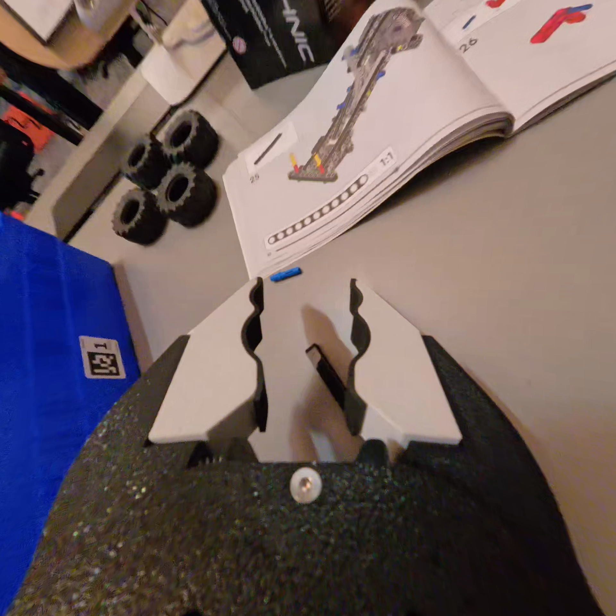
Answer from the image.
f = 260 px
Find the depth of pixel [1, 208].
1468 mm
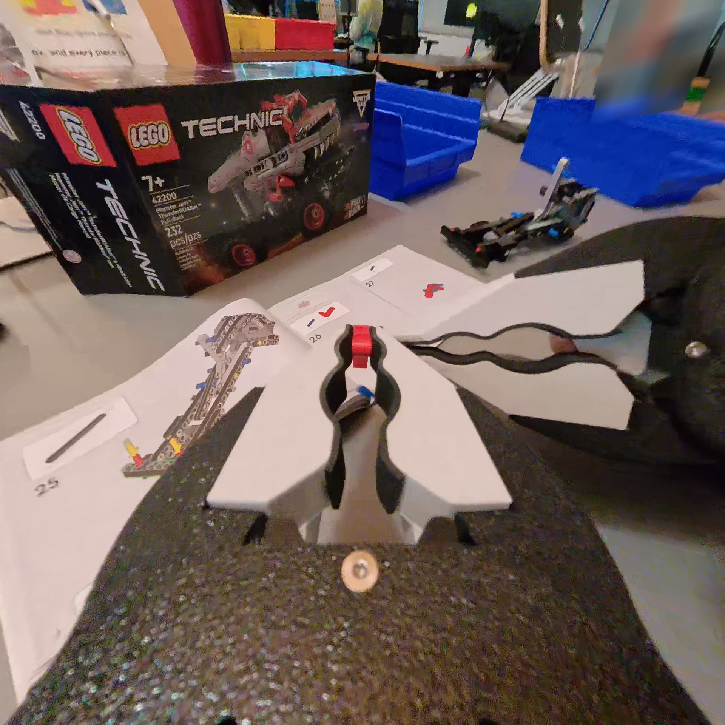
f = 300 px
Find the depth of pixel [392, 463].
72 mm
